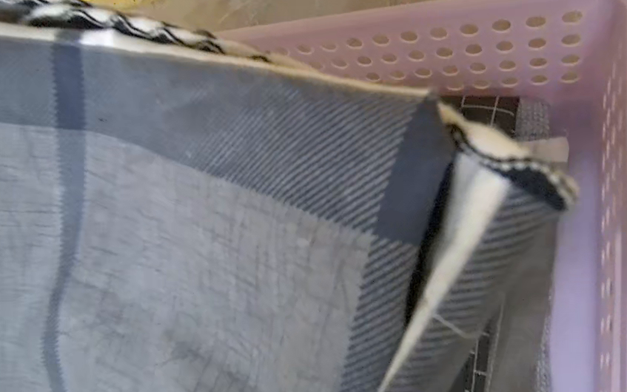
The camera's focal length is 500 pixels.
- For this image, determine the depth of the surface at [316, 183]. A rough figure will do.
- 4in
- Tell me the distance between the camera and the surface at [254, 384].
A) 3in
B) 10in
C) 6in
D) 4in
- D) 4in
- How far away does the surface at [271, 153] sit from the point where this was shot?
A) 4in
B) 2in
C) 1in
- A) 4in
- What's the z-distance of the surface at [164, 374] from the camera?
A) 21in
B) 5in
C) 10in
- B) 5in
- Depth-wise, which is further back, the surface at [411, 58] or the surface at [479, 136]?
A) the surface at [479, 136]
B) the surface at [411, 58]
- B) the surface at [411, 58]
